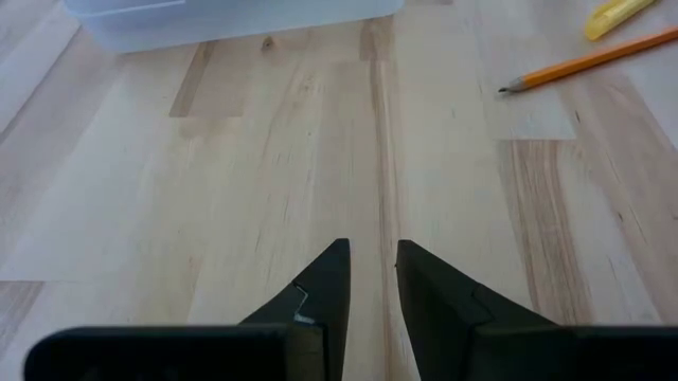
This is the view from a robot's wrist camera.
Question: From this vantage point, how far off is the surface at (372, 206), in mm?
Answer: 163 mm

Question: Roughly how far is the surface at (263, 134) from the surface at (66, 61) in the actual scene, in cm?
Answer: 15.9 cm

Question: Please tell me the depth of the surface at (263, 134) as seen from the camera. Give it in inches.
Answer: 7.5 in

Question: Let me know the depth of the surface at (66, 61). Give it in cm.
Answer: 22.9 cm

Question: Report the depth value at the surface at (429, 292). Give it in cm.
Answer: 7.6 cm

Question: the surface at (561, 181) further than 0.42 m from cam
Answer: no

